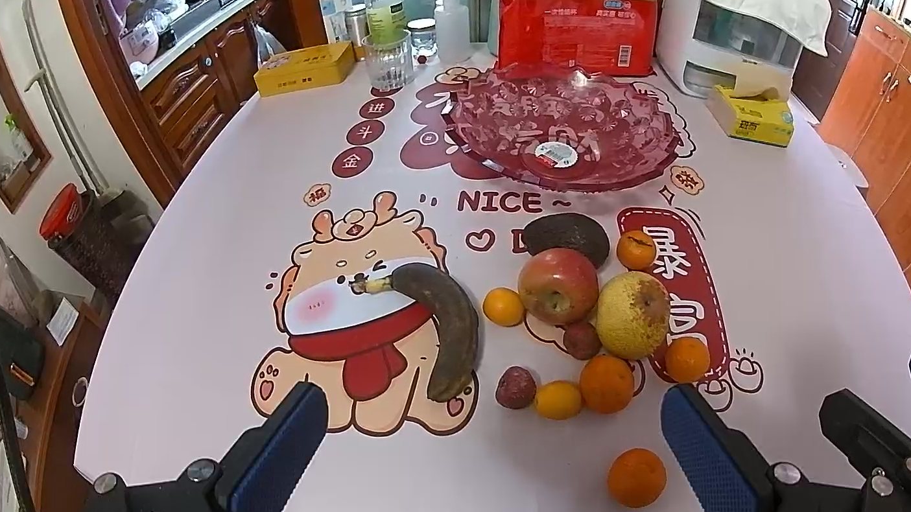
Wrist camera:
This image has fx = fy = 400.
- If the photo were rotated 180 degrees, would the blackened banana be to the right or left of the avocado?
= right
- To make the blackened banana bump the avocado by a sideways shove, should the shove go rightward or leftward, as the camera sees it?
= rightward
